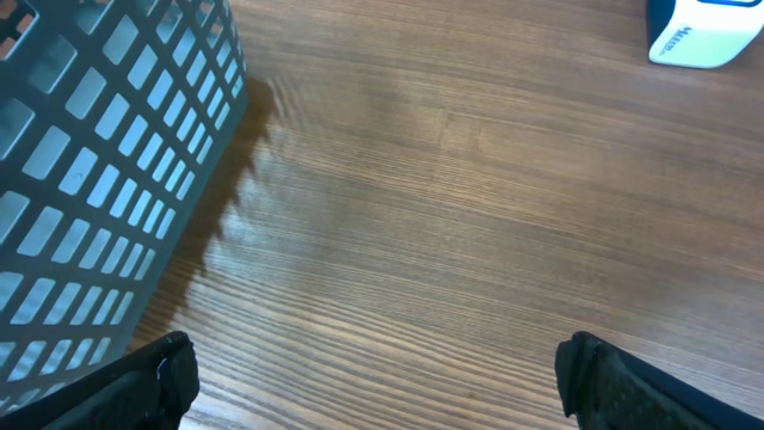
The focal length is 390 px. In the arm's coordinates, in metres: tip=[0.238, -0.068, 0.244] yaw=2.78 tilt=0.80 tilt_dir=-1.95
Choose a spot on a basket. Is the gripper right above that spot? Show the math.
Basket: pixel (123, 69)
Going straight down, the gripper lands at: (377, 353)
Error right in the image: about -0.146 m
Error up in the image: about 0.150 m
Image right, in the arm's axes = (cos(yaw), sin(yaw)) = (cos(2.78), sin(2.78)) = (-0.935, 0.354)
Image up, in the arm's axes = (-sin(yaw), cos(yaw)) = (-0.354, -0.935)
Move = error right * image right + error up * image up = -0.146 * (-0.935, 0.354) + 0.150 * (-0.354, -0.935) = (0.083, -0.192) m
Goal = tip + move = (0.238, -0.068) + (0.083, -0.192) = (0.321, -0.260) m
Distance to move = sqrt(0.083^2 + (-0.192)^2) = 0.209 m
Lined up (within 0.02 m)? 0.209 >= 0.02, so no
